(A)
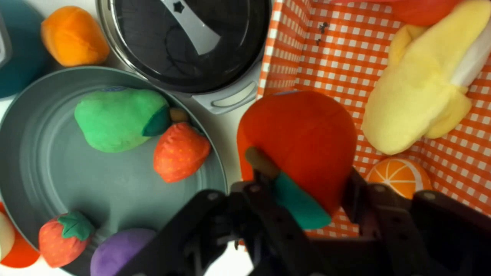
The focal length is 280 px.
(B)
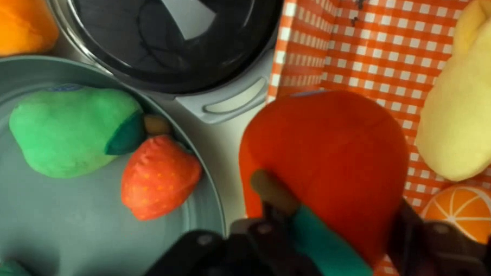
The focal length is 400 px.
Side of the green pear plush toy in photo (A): left.
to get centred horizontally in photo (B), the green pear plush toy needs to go right.
